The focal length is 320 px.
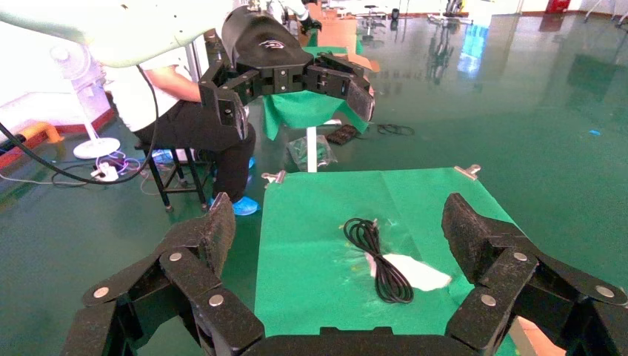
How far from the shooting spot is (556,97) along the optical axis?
2.98 meters

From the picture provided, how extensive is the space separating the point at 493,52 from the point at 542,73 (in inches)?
30.47

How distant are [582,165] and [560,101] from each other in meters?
1.15

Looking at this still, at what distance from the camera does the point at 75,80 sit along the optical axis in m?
2.41

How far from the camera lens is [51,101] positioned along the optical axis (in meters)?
2.51

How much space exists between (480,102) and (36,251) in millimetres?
3339

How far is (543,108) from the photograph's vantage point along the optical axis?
2787 mm

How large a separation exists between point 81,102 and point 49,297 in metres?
1.73

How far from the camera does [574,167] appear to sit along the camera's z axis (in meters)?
2.05

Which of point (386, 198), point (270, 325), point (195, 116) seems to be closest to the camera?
point (270, 325)

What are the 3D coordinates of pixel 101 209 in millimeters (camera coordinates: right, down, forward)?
(-1235, 160, 1840)

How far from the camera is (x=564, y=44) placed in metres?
4.25

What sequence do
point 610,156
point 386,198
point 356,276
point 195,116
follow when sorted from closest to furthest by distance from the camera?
point 356,276 < point 386,198 < point 195,116 < point 610,156

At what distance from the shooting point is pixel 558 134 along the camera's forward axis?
2.41 metres

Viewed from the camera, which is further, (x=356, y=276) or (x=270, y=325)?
(x=356, y=276)

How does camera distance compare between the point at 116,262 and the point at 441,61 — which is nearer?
the point at 116,262

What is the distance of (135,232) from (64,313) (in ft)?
1.54

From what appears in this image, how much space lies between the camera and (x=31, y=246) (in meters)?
1.61

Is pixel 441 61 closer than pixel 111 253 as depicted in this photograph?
No

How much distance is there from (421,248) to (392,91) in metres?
2.77

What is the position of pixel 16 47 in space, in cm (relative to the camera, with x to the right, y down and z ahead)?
(-208.5, -93.6, 223.3)

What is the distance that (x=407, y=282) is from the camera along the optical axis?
0.59 metres

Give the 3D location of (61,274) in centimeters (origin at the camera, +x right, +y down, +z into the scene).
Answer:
(-116.5, 42.3, 146.5)
